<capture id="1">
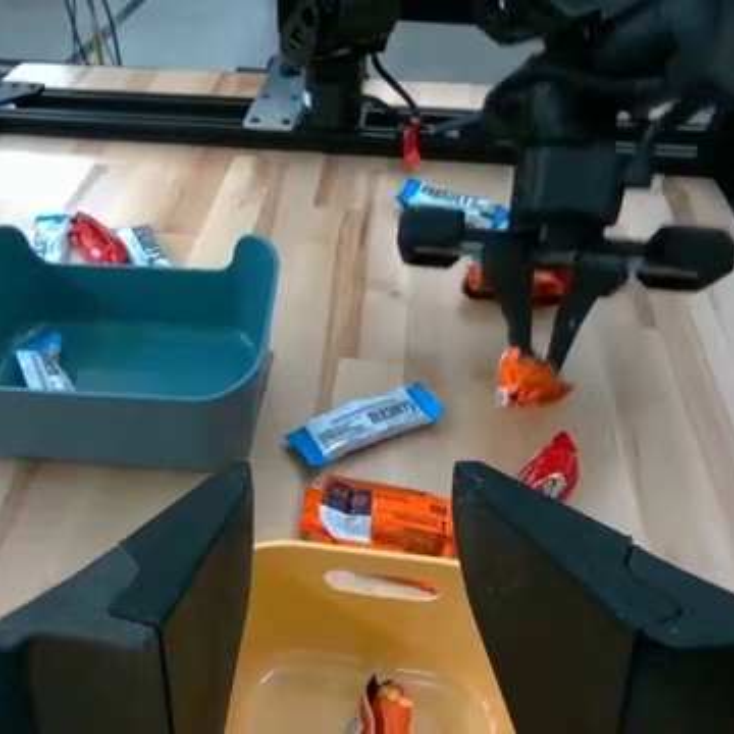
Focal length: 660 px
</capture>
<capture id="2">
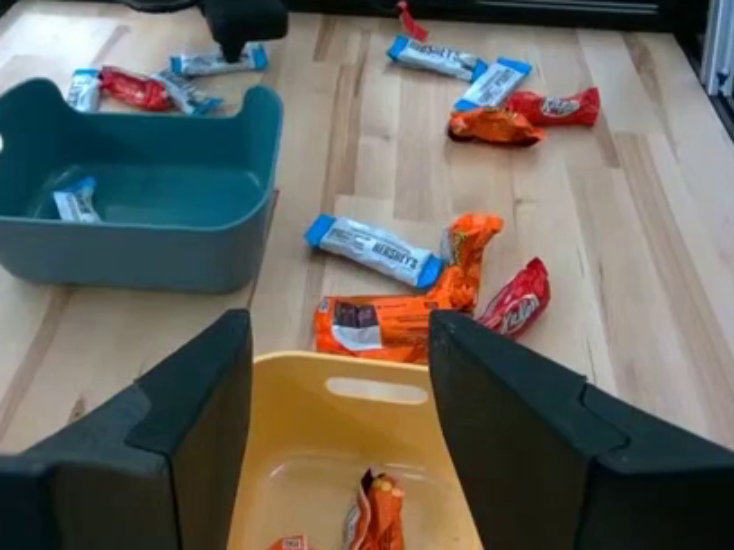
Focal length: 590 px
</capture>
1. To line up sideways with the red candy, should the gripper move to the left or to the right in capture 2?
Right.
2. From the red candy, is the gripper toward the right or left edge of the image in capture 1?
Left.
